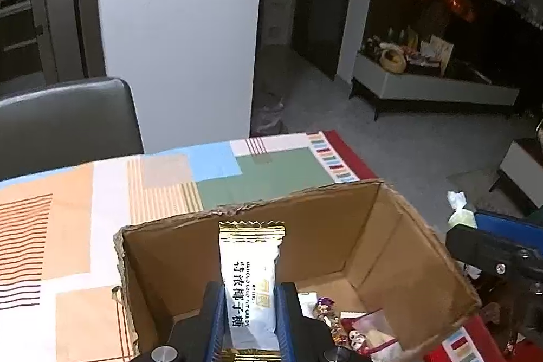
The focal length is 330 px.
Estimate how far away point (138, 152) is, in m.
0.585
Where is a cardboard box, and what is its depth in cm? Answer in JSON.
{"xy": [355, 244], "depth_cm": 34.8}
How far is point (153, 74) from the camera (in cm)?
118.9
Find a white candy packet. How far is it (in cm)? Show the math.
Position in the image: (246, 244)
Edges: (245, 348), (252, 222)
Span in pixels = sqrt((252 - 245)^2 + (348 - 222)^2) = 126 px
True span: about 4.9 cm
Depth = focal length * true span / span in pixels = 330 * 4.9 / 126 = 12.8 cm
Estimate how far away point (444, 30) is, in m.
1.989
